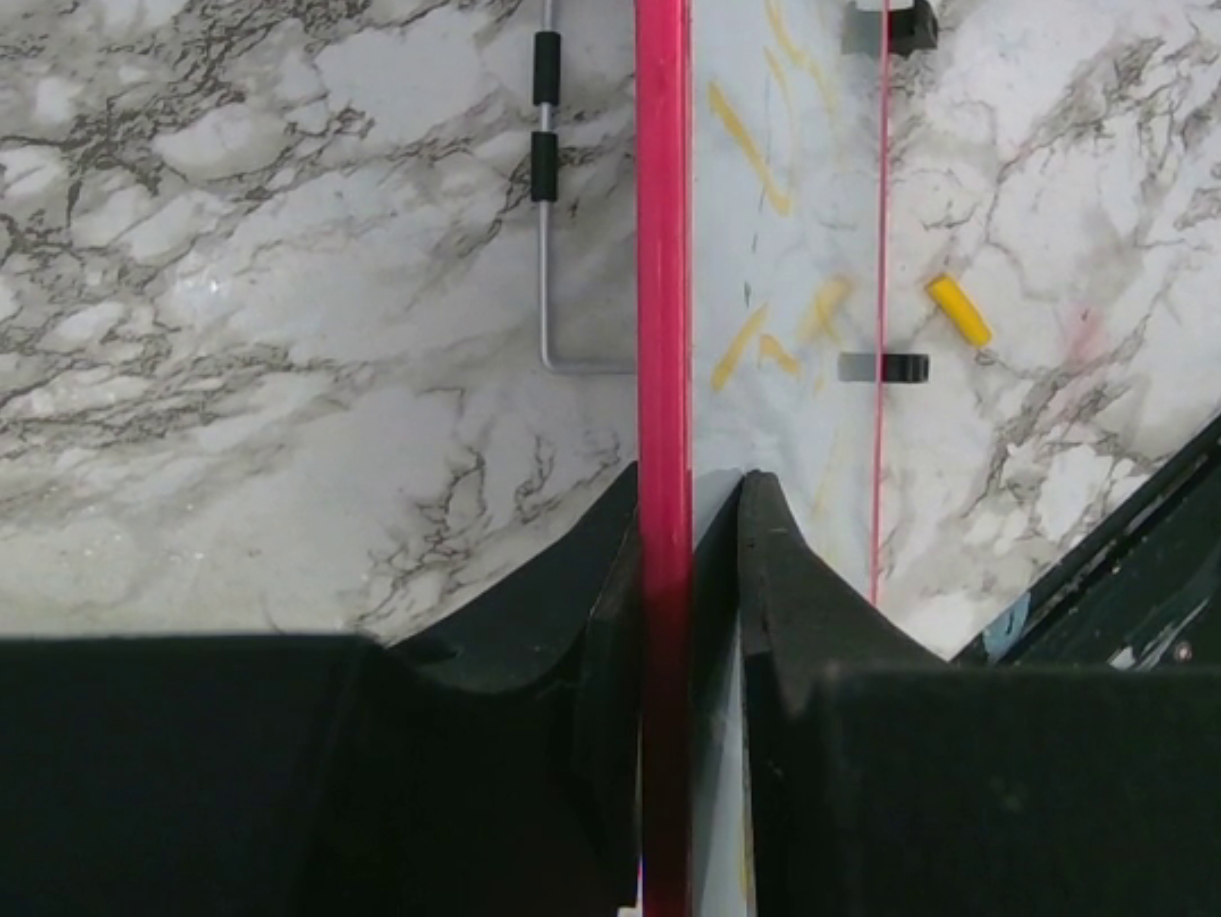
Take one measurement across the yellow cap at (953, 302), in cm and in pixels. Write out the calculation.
Actual span: about 4.0 cm
Opposite edges: (935, 280), (986, 341)
Apparent span = sqrt((986 - 935)^2 + (341 - 280)^2) = 80 px
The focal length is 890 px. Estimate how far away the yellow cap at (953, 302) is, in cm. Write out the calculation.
Depth = focal length * actual span / apparent span = 890 * 4.0 / 80 = 44.5 cm
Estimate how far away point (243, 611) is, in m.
0.318
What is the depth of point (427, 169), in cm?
32.9
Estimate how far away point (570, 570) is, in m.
0.098
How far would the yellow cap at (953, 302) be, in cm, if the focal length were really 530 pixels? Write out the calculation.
Depth = focal length * actual span / apparent span = 530 * 4.0 / 80 = 26.5 cm
